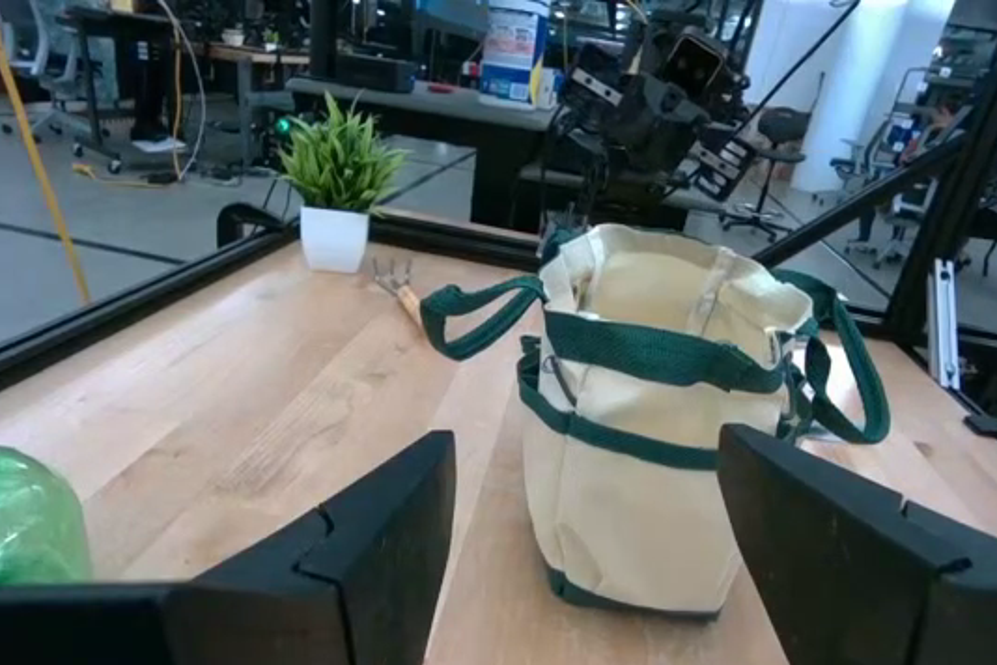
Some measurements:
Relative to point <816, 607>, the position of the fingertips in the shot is higher.
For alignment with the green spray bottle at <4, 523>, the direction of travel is left.
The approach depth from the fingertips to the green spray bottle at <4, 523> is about 7.3 centimetres.
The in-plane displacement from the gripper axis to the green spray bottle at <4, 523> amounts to 18.8 centimetres to the left and 7.2 centimetres down.
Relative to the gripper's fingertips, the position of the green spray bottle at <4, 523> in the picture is lower.
